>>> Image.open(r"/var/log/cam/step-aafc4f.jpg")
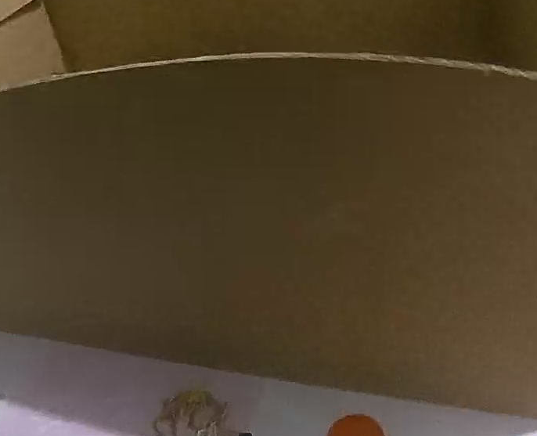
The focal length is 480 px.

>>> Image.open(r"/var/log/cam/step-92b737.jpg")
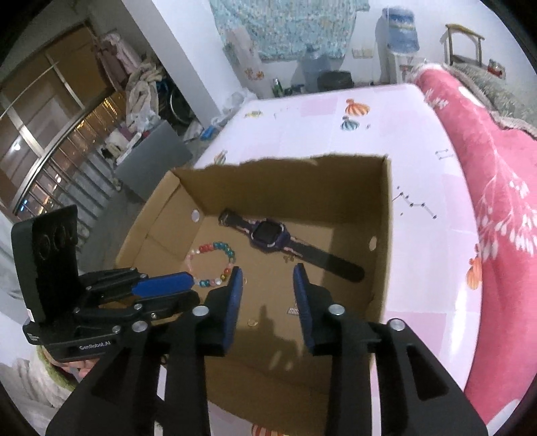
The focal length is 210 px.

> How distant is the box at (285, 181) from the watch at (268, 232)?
about 78 millimetres
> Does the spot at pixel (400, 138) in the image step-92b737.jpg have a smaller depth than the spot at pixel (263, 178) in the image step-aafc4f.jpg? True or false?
false
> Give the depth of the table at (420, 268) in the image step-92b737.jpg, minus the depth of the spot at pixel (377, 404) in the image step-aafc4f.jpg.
39 millimetres
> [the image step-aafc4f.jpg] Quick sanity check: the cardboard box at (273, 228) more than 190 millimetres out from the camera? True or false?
false
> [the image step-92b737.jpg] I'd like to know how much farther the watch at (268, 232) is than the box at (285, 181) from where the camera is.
about 48 millimetres
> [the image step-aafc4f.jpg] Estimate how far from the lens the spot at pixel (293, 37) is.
about 286 millimetres
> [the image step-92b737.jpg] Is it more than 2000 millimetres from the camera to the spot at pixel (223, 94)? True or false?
false
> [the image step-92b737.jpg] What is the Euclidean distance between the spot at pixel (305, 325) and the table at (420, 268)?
about 189 millimetres
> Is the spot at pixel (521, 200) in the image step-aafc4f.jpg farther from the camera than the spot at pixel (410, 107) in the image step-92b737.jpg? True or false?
false
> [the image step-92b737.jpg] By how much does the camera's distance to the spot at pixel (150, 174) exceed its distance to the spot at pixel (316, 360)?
about 1176 millimetres
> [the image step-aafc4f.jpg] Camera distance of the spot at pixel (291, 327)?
about 126 millimetres
